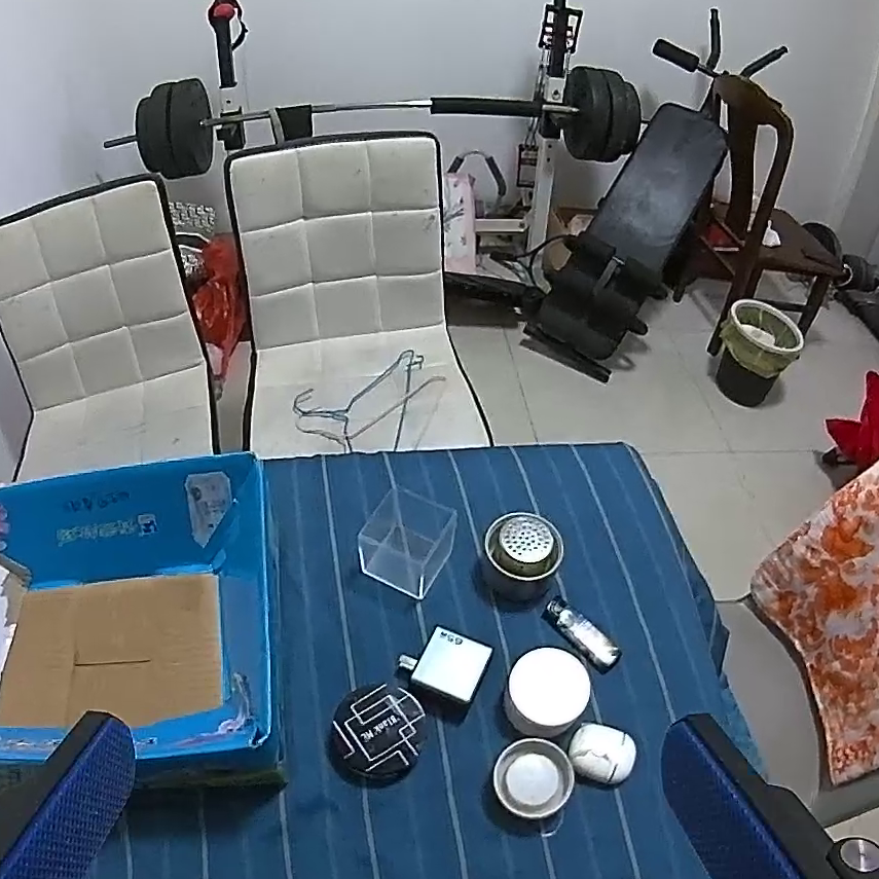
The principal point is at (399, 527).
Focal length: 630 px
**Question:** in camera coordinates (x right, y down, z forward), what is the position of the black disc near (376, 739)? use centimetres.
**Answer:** -1.4, 15.8, 47.1

